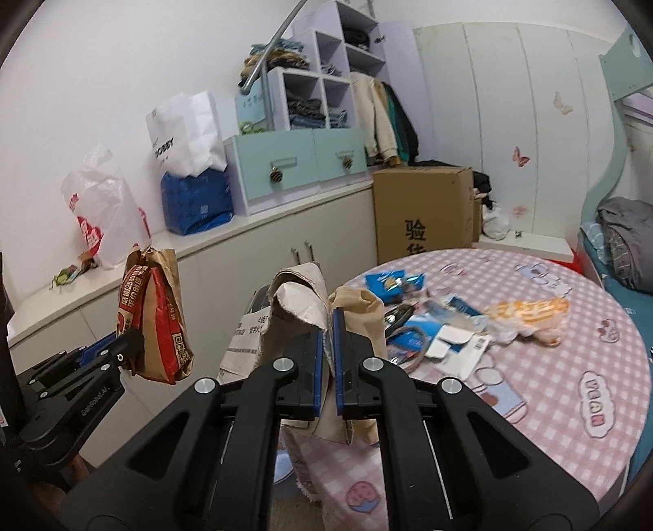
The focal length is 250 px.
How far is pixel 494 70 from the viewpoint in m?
1.020

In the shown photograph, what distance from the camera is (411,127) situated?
1364 mm

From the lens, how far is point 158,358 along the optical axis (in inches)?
5.72

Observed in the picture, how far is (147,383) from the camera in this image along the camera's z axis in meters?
0.528

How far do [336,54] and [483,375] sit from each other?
1540mm

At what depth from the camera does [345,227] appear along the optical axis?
3.653 feet

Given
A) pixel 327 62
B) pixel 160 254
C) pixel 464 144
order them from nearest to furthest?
pixel 160 254
pixel 327 62
pixel 464 144

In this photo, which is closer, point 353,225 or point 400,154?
point 353,225

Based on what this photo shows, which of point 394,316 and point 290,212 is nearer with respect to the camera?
point 394,316

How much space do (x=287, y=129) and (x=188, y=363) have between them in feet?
3.146

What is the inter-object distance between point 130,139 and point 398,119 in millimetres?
1377

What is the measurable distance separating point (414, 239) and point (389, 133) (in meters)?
0.586

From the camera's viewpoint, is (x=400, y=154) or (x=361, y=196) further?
(x=400, y=154)

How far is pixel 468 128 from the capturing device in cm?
131.8

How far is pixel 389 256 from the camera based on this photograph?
1.278 meters

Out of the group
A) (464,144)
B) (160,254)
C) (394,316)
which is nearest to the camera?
(160,254)

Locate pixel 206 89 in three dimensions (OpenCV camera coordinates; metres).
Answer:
(-0.583, -0.775, 0.915)

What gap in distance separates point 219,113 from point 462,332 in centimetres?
126.3

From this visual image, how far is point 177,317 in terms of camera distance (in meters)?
0.164

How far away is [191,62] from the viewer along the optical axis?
81.2 centimetres

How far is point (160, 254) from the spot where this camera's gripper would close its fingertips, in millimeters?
147

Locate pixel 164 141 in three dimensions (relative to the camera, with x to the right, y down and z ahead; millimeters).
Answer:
(-570, -383, 680)

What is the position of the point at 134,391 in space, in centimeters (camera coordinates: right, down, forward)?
(-57.7, 41.7, 49.0)

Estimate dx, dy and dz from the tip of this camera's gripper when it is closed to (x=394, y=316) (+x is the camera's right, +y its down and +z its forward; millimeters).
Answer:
(86, 48, 184)

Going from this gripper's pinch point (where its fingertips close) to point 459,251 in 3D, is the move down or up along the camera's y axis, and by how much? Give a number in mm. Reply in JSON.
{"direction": "up", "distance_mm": 37}

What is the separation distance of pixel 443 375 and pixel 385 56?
1916 mm

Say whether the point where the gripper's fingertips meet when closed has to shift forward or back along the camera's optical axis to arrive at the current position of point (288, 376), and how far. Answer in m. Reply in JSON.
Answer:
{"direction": "back", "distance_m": 0.056}
